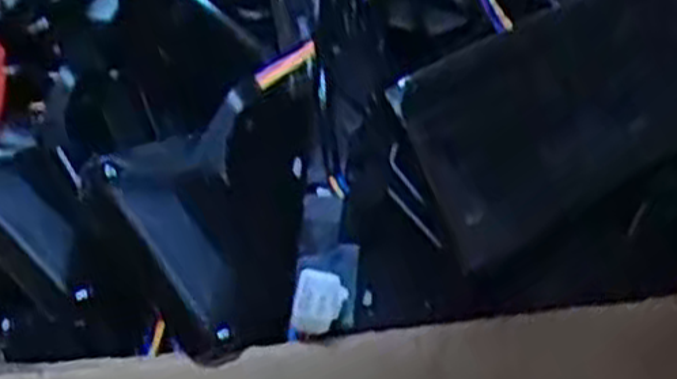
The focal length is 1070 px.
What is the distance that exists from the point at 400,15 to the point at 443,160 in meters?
0.128

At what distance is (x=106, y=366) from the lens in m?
0.422

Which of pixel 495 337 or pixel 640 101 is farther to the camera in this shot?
pixel 640 101

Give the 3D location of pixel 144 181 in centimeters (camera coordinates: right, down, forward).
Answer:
(-7.8, -0.3, 43.8)

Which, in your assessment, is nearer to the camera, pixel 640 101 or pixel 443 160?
pixel 443 160

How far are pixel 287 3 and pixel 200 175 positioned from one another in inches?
4.53

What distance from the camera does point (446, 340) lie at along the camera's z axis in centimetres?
44.7

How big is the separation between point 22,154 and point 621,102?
0.272 metres

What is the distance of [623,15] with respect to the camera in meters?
0.499

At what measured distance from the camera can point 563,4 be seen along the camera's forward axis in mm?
494

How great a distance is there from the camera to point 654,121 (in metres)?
0.499

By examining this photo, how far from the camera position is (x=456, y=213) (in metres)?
0.450

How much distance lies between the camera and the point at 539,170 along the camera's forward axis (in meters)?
0.473

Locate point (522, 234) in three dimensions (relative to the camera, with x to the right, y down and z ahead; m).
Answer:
(0.081, 0.020, 0.470)

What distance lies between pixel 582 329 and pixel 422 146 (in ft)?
0.349

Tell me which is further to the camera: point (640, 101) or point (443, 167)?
point (640, 101)

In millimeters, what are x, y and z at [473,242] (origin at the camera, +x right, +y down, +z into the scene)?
(58, 23, 457)

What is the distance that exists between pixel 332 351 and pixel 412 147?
9.1 centimetres

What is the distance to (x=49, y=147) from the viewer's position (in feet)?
1.630

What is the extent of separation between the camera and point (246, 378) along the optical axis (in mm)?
427

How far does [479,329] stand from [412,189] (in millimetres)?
66
